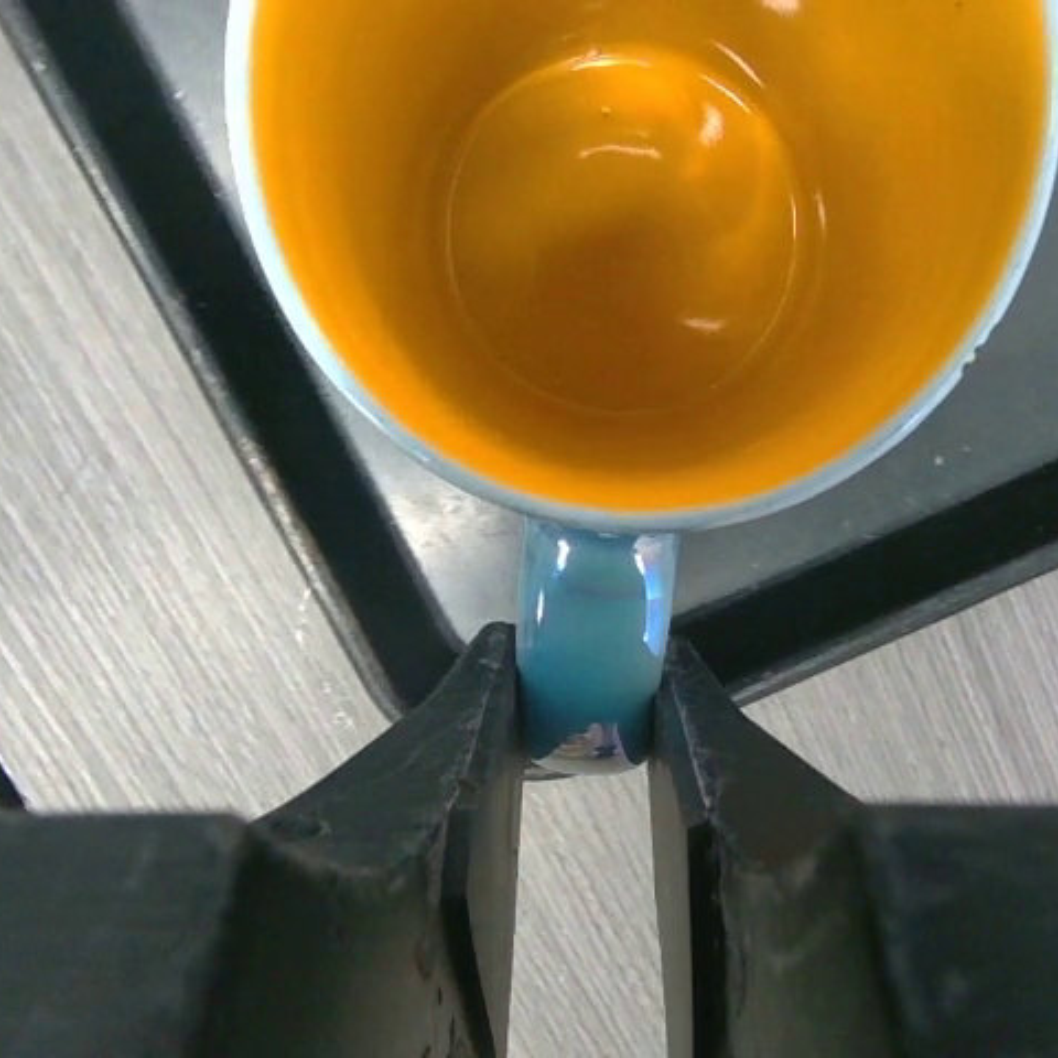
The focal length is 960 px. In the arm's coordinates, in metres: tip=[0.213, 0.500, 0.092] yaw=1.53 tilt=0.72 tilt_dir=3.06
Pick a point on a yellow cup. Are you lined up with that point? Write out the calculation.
Yellow cup: at (642, 225)
Where the gripper would land if lowered straight down: (588, 656)
Offset right in the picture ≈ 0.009 m
Offset up in the picture ≈ 0.067 m
Picture right, in the arm's axes = (cos(yaw), sin(yaw)) = (cos(1.53), sin(1.53)) = (0.041, 0.999)
Picture up, in the arm's axes = (-sin(yaw), cos(yaw)) = (-0.999, 0.041)
Move = offset right × picture right + offset up × picture up = 0.009 × (0.041, 0.999) + 0.067 × (-0.999, 0.041) = (-0.067, 0.012) m
Goal = tip + move = (0.213, 0.500) + (-0.067, 0.012) = (0.146, 0.512) m
Distance to move = √((-0.067)² + 0.012²) = 0.068 m
Lined up (within 0.02 m)? 0.068 ≥ 0.02, so no
